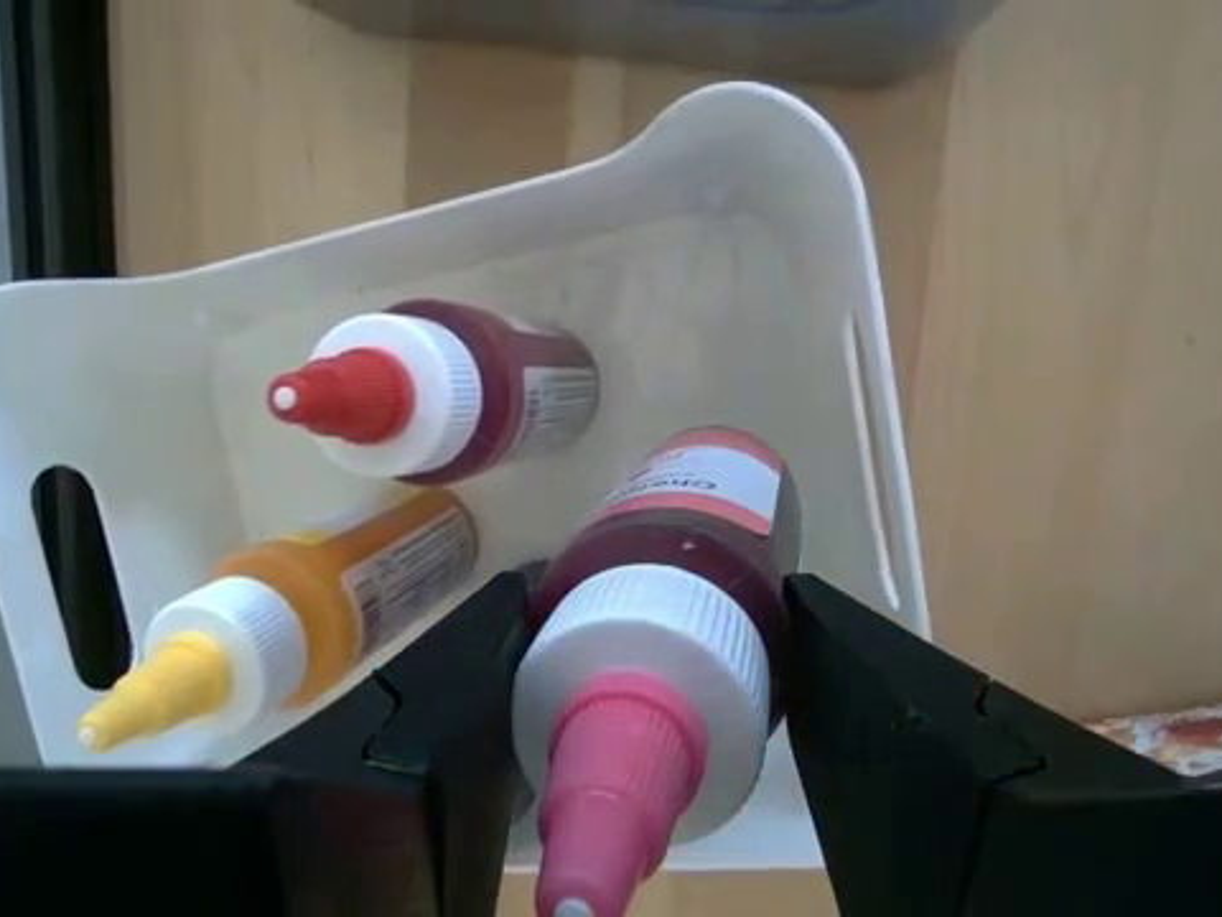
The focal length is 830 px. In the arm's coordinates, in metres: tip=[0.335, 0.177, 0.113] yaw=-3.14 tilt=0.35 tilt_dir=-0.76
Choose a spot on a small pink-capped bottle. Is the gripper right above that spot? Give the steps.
Small pink-capped bottle: at (658, 648)
Going straight down, the gripper lands at: (648, 610)
Offset right in the picture ≈ 0.006 m
Offset up in the picture ≈ 0.004 m
Picture right, in the arm's axes = (cos(yaw), sin(yaw)) = (cos(-3.14), sin(-3.14)) = (-1.000, -0.002)
Picture up, in the arm's axes = (-sin(yaw), cos(yaw)) = (0.002, -1.000)
Move = offset right * picture right + offset up * picture up = 0.006 * (-1.000, -0.002) + 0.004 * (0.002, -1.000) = (-0.006, -0.004) m
Target = tip + move = (0.335, 0.177) + (-0.006, -0.004) = (0.329, 0.173) m
Length of the move = sqrt((-0.006)^2 + (-0.004)^2) = 0.007 m
Lined up (within 0.02 m)? 0.007 < 0.02, so yes
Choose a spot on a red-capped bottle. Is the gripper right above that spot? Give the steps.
Red-capped bottle: at (431, 396)
Going straight down, the gripper lands at: (648, 610)
Offset right in the picture ≈ -0.038 m
Offset up in the picture ≈ 0.028 m
Picture right, in the arm's axes = (cos(yaw), sin(yaw)) = (cos(-3.14), sin(-3.14)) = (-1.000, -0.002)
Picture up, in the arm's axes = (-sin(yaw), cos(yaw)) = (0.002, -1.000)
Move = offset right * picture right + offset up * picture up = -0.038 * (-1.000, -0.002) + 0.028 * (0.002, -1.000) = (0.038, -0.028) m
Target = tip + move = (0.335, 0.177) + (0.038, -0.028) = (0.373, 0.149) m
Length of the move = sqrt(0.038^2 + (-0.028)^2) = 0.047 m
Lined up (within 0.02 m)? 0.047 >= 0.02, so no
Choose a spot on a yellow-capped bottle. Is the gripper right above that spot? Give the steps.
Yellow-capped bottle: at (283, 625)
Going straight down, the gripper lands at: (648, 610)
Offset right in the picture ≈ -0.074 m
Offset up in the picture ≈ -0.016 m
Picture right, in the arm's axes = (cos(yaw), sin(yaw)) = (cos(-3.14), sin(-3.14)) = (-1.000, -0.002)
Picture up, in the arm's axes = (-sin(yaw), cos(yaw)) = (0.002, -1.000)
Move = offset right * picture right + offset up * picture up = -0.074 * (-1.000, -0.002) + (-0.016) * (0.002, -1.000) = (0.074, 0.016) m
Target = tip + move = (0.335, 0.177) + (0.074, 0.016) = (0.409, 0.193) m
Length of the move = sqrt(0.074^2 + 0.016^2) = 0.076 m
Lined up (within 0.02 m)? 0.076 >= 0.02, so no
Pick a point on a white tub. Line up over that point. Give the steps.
White tub: at (31, 357)
Going straight down, the gripper lands at: (648, 610)
Offset right in the picture ≈ -0.150 m
Offset up in the picture ≈ 0.036 m
Picture right, in the arm's axes = (cos(yaw), sin(yaw)) = (cos(-3.14), sin(-3.14)) = (-1.000, -0.002)
Picture up, in the arm's axes = (-sin(yaw), cos(yaw)) = (0.002, -1.000)
Move = offset right * picture right + offset up * picture up = -0.150 * (-1.000, -0.002) + 0.036 * (0.002, -1.000) = (0.150, -0.036) m
Target = tip + move = (0.335, 0.177) + (0.150, -0.036) = (0.485, 0.141) m
Length of the move = sqrt(0.150^2 + (-0.036)^2) = 0.154 m
Lined up before moving (within 0.02 m)? 0.154 >= 0.02, so no
